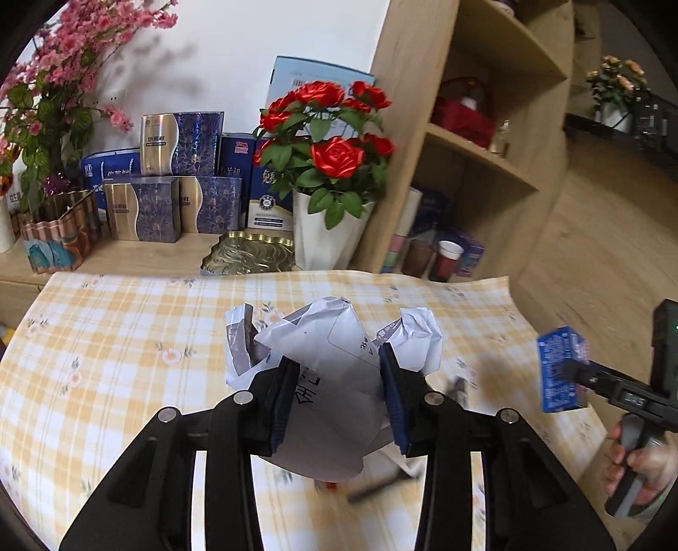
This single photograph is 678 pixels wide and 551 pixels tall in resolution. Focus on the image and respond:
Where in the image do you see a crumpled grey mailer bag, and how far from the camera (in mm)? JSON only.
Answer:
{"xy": [326, 373], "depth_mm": 105}

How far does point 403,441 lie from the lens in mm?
63

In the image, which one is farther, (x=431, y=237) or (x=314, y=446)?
(x=431, y=237)

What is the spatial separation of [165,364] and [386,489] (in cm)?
31.7

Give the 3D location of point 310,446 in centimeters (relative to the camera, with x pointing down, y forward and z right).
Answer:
(7.8, 10.6, -1.3)

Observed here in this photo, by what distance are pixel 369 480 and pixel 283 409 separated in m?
0.240

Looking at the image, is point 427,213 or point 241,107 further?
point 427,213

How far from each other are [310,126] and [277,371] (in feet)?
1.216

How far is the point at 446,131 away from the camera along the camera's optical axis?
396mm

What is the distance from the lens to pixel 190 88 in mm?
504

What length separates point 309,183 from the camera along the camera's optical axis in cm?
40.6

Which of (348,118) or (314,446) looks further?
(348,118)

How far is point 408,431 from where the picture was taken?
2.50 inches

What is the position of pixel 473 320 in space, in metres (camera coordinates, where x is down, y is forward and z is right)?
(0.088, 0.540, 0.314)

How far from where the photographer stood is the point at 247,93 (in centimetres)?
56.2

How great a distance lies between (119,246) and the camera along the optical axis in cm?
50.3

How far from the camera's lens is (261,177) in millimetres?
635

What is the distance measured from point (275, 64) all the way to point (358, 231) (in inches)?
19.33

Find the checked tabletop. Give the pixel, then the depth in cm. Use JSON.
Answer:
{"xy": [127, 338], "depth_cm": 28.9}
